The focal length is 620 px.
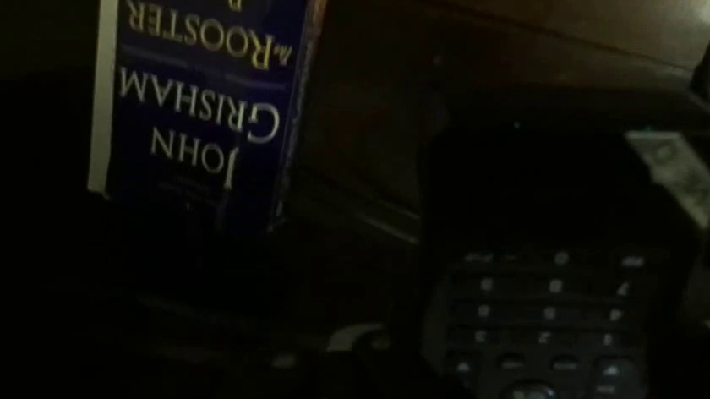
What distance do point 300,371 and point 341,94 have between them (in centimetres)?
25.7

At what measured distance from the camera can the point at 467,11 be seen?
33.1 cm

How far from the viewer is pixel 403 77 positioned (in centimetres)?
34.5

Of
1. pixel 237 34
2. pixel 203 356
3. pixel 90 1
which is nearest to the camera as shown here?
pixel 237 34

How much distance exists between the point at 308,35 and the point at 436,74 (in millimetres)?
72

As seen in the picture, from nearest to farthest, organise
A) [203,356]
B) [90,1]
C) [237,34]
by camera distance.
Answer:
[237,34], [90,1], [203,356]

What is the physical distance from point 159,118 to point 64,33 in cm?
7.8

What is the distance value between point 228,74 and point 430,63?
0.11 m

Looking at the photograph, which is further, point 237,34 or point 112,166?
point 112,166

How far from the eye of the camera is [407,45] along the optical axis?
13.37 inches

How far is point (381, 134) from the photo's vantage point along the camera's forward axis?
1.167 feet

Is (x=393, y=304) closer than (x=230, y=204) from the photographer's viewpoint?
No

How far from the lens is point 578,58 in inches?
12.98

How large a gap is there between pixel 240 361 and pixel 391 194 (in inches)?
6.05

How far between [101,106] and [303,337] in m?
0.18

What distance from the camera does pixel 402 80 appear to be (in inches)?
13.60

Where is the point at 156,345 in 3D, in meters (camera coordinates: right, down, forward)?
(-0.129, 0.096, 0.414)

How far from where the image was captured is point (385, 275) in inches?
15.06

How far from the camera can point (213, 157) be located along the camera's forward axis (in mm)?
333

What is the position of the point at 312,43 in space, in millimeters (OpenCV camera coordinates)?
(-22, -82, 335)

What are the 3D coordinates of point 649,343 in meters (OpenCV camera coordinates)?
(0.066, 0.032, 0.133)

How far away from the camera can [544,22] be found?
0.33 m
